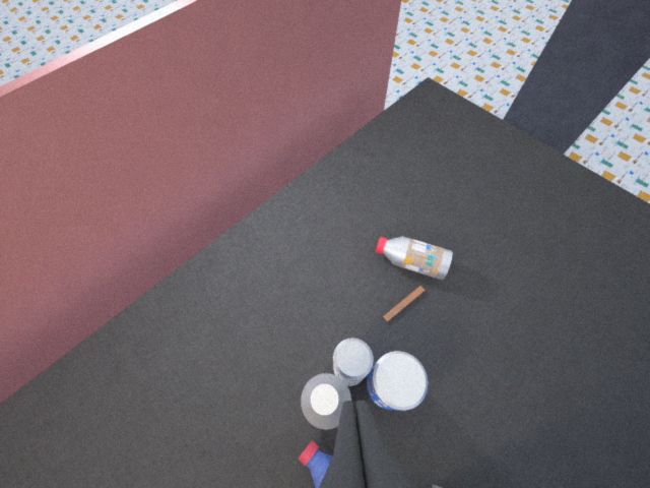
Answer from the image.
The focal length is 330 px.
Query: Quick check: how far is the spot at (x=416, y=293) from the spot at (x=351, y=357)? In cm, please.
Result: approximately 22.2 centimeters
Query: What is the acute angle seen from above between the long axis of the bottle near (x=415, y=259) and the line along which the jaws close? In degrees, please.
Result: approximately 22 degrees
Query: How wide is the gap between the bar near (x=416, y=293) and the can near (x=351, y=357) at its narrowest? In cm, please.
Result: approximately 7.7 centimeters
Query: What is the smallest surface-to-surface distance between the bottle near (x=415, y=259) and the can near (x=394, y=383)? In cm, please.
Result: approximately 16.3 centimeters
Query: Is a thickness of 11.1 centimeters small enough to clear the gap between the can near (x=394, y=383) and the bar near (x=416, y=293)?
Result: nope
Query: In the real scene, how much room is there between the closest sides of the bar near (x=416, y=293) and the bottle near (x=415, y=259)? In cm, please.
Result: approximately 2.2 centimeters
